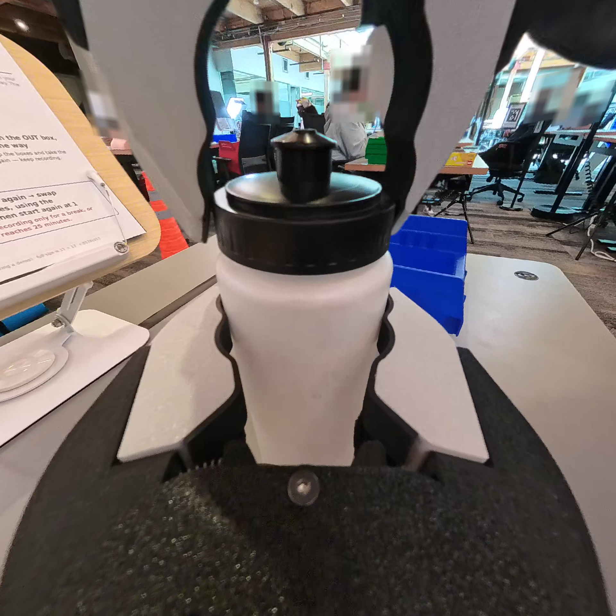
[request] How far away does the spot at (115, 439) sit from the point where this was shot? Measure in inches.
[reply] 2.4 in
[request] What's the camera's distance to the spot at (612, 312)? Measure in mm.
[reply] 1483 mm
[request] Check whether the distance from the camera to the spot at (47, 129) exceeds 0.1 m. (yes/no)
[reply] yes
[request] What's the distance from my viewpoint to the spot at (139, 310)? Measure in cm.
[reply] 40.2 cm
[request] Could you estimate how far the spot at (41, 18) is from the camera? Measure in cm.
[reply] 473.1 cm
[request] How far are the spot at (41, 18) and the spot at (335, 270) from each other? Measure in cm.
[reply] 856.8 cm
